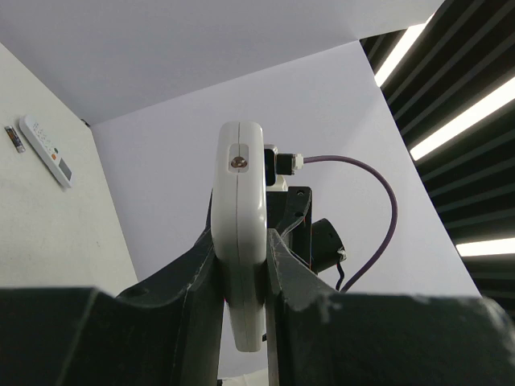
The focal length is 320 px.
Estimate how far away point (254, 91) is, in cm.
100.8
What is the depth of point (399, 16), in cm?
102.0
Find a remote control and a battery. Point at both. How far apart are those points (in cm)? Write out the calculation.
Remote control: at (47, 151), depth ~ 55.2 cm
Battery: at (14, 139), depth ~ 49.0 cm
Gap across the image ~ 1.6 cm
Depth gap = 55.2 - 49.0 = 6.2 cm
Total distance = sqrt(gap across the image**2 + depth gap**2) = sqrt(1.6**2 + 6.2**2) = 6.4 cm
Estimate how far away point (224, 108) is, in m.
0.991
